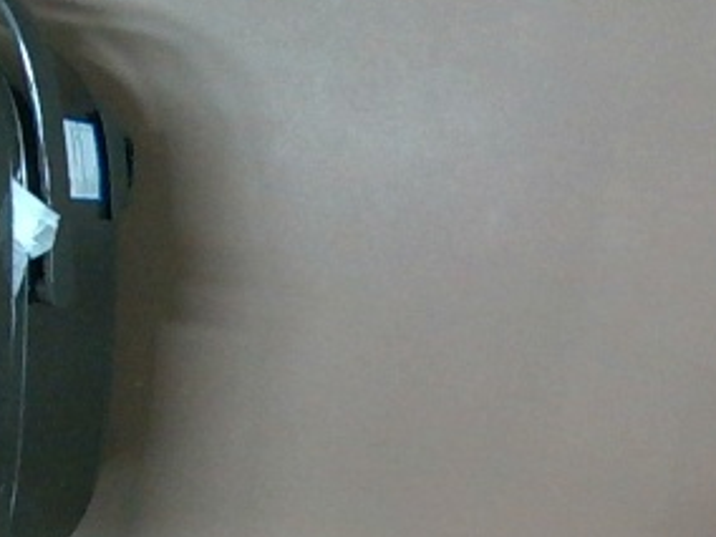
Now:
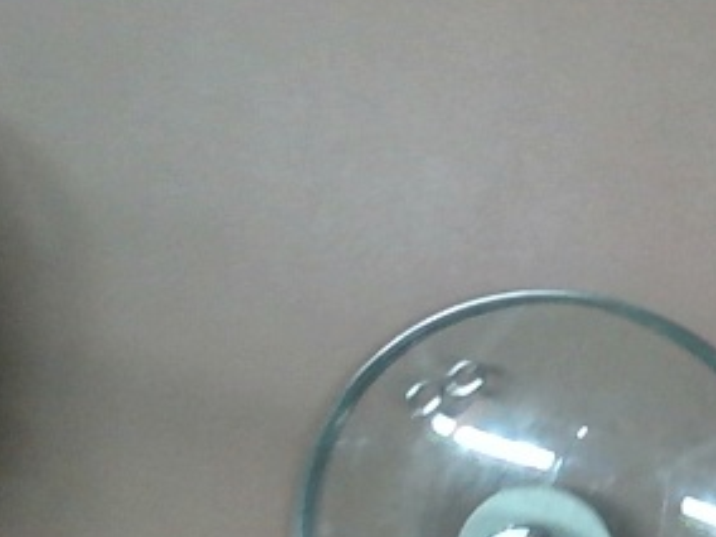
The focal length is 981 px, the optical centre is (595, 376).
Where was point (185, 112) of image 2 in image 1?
[328, 0]
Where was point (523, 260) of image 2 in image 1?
[591, 76]
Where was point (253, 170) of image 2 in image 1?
[386, 36]
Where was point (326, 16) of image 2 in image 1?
out of view
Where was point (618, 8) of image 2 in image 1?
out of view
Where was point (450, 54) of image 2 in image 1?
out of view
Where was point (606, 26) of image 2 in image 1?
out of view
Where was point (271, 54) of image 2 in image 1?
out of view
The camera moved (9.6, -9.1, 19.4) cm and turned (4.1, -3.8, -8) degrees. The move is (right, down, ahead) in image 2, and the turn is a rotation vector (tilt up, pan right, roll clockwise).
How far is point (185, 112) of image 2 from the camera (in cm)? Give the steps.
Same point in image 1: (328, 0)
Lens distortion: small
Corrected for the turn = (328, 0) rotated by (-4.1, 3.8, 8) degrees = (450, 55)
Disparity in x = 450 − 185 = 265 px
Pixels from centre = 450 − 595 = -145 px
Depth = (focal length × move right − pixels from centre × move ahead) / disparity = (981 × 9.6 − (-145) × 19.4) / 265 = (9417.6 − (-2813)) / 265 = 12230.6 / 265 = 46.2 cm
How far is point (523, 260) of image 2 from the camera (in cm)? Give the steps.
Same point in image 1: (591, 76)
Lens distortion: small
Corrected for the turn = (591, 76) rotated by (-4.1, 3.8, 8) degrees = (692, 157)
Disparity in x = 692 − 523 = 169 px
Pixels from centre = 692 − 595 = 97 px
Depth = (focal length × move right − pixels from centre × move ahead) / disparity = (981 × 9.6 − 97 × 19.4) / 169 = (9417.6 − 1881.8) / 169 = 7535.8 / 169 = 44.6 cm
